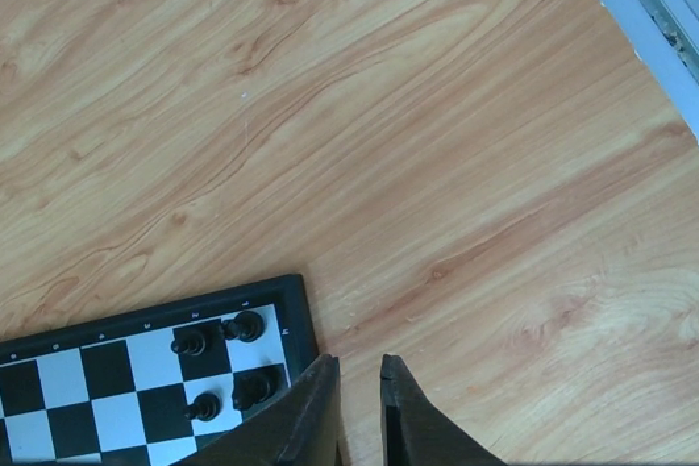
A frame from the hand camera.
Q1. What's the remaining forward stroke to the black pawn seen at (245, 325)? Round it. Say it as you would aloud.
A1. Ten centimetres

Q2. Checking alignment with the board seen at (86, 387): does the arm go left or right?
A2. Left

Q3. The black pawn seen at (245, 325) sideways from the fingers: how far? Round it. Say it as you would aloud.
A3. Seven centimetres left

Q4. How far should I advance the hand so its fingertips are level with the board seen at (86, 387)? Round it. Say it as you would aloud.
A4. Nine centimetres

